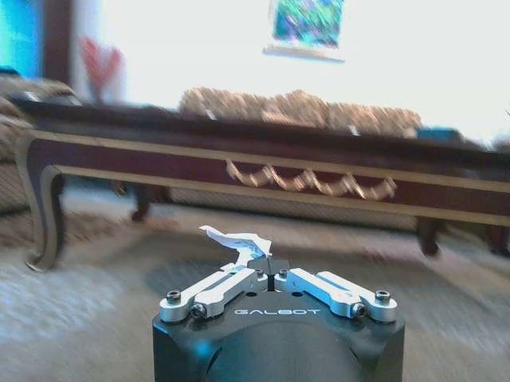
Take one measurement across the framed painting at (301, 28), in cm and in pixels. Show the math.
True size ~ 65.0 cm
Endpoints: (268, 28), (340, 30)
Size in pixels = sqrt((340 - 268)**2 + (30 - 28)**2) = 72 px
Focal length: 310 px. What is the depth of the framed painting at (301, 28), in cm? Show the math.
Distance = focal length * true size / size in pixels = 310 * 65.0 / 72 = 279.9 cm
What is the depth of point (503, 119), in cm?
279.0
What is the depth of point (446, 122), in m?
2.811
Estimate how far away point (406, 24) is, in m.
2.762
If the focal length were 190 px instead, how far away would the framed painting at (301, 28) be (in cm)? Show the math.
Distance = focal length * true size / size in pixels = 190 * 65.0 / 72 = 171.5 cm
